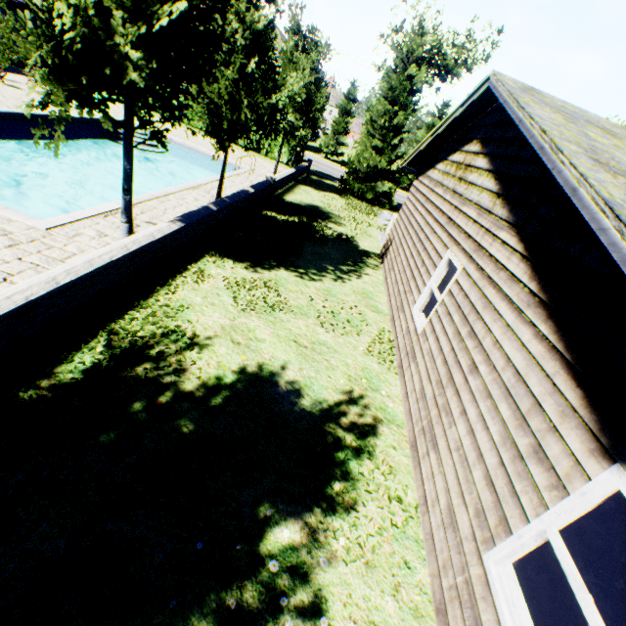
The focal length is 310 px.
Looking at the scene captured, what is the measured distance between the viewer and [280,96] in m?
10.4

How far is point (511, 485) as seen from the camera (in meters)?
3.02

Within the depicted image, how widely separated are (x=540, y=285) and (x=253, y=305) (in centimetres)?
524

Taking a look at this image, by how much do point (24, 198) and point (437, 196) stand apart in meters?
14.7

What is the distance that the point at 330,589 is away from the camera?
3.22 metres

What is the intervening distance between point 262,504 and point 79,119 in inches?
788

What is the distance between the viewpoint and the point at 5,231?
6.19 m

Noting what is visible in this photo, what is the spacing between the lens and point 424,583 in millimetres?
3568

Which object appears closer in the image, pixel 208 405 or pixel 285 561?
pixel 285 561

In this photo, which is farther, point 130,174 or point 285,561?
point 130,174

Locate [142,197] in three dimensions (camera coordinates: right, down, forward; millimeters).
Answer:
(-5359, -3639, 9828)

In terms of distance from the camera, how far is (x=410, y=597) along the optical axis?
11.2 ft

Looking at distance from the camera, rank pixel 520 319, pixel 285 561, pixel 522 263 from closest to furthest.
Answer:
pixel 285 561 < pixel 520 319 < pixel 522 263

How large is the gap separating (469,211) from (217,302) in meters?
5.49

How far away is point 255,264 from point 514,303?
636 centimetres

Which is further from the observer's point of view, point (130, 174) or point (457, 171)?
point (457, 171)

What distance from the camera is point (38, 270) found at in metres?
5.60

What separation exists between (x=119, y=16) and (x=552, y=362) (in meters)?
7.05

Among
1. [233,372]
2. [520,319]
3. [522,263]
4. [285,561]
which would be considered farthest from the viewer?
[233,372]

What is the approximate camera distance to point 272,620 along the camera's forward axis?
9.44 ft

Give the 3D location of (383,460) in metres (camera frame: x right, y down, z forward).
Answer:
(1.07, 2.22, 4.71)

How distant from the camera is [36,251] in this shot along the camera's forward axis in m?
6.00

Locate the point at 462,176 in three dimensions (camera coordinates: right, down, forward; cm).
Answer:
(353, -323, 741)
